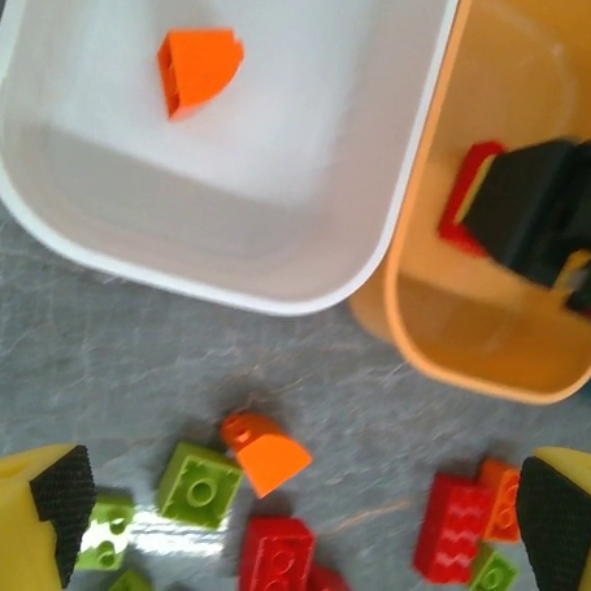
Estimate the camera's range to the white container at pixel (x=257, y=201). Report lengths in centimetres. About 26.6 cm.
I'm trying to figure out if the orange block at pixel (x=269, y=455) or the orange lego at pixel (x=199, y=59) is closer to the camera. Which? The orange lego.
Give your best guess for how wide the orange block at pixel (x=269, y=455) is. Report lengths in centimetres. About 2.6 cm.
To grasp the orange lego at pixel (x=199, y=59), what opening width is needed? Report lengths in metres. About 0.037 m.
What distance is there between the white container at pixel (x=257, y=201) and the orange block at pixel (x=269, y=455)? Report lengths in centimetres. About 12.8 cm.
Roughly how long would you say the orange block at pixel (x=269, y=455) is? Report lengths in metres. About 0.038 m.
